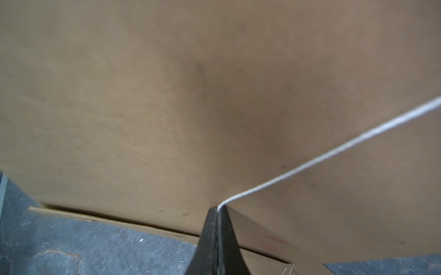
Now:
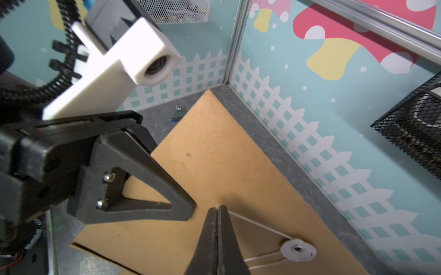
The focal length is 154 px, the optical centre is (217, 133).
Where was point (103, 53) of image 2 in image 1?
out of view
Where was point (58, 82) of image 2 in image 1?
moved
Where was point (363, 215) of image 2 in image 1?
out of view
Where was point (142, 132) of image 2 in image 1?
moved
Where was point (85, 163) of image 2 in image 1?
moved
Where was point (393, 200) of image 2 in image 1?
out of view
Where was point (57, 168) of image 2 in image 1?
moved
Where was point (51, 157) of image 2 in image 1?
moved
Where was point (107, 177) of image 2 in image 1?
out of view
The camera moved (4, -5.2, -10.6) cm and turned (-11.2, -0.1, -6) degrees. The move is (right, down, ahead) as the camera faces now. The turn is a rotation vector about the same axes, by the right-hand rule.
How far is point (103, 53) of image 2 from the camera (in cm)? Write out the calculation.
Same point in image 1: out of view, so can't triangulate
Depth ~ 8.9 cm
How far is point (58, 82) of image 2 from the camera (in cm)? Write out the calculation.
Same point in image 1: it moved, so can't triangulate
Depth ~ 10.3 cm
